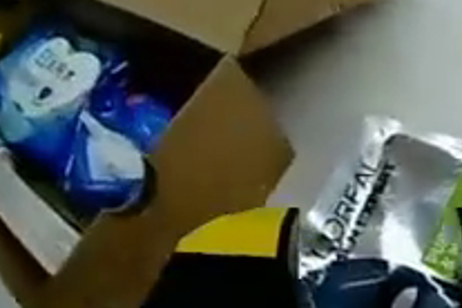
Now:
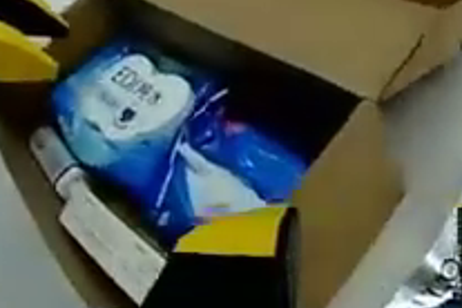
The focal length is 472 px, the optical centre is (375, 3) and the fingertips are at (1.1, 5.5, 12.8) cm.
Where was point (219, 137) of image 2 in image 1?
[119, 106]
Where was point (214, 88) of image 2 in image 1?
[116, 61]
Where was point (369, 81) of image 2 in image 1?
[235, 39]
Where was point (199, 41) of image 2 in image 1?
[106, 17]
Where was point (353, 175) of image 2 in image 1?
[221, 130]
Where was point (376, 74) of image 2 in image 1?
[244, 34]
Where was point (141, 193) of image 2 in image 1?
[52, 162]
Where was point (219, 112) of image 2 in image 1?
[121, 84]
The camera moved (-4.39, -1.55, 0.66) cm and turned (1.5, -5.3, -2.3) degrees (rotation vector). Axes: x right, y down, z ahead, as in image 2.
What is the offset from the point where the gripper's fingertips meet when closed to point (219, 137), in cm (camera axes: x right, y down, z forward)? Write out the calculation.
In image 1: (119, 106)
Lens distortion: too large to triangulate
Estimated depth ~ 26.0 cm
Right of the camera ~ -9.2 cm
Down from the camera ~ 7.9 cm
From the fingertips = (right, down, depth) - fingertips = (-9.2, 7.9, 26.0) - (1.1, 5.5, 12.8) = (-10.3, 2.4, 13.2) cm
Is that point where the fingertips would close? no
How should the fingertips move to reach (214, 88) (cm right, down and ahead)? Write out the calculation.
In image 1: (116, 61)
Lens distortion: too large to triangulate
Estimated depth ~ 28.5 cm
Right of the camera ~ -10.3 cm
Down from the camera ~ 5.4 cm
From the fingertips = (right, down, depth) - fingertips = (-10.3, 5.4, 28.5) - (1.1, 5.5, 12.8) = (-11.4, -0.1, 15.7) cm
Is that point where the fingertips would close? no
